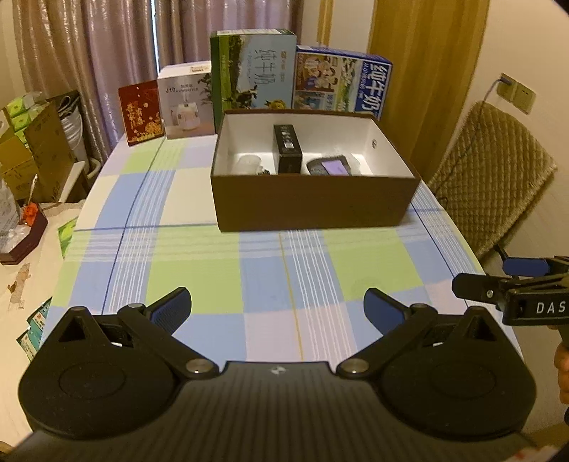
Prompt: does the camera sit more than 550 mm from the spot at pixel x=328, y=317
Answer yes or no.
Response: no

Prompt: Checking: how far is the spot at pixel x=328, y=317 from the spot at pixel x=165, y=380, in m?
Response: 0.330 m

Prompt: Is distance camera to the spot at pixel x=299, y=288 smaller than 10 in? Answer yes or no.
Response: no

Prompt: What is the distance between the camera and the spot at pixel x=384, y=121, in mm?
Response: 855 mm

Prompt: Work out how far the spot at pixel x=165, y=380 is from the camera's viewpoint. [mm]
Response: 51 mm

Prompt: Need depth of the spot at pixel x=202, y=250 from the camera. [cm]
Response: 42.4 cm

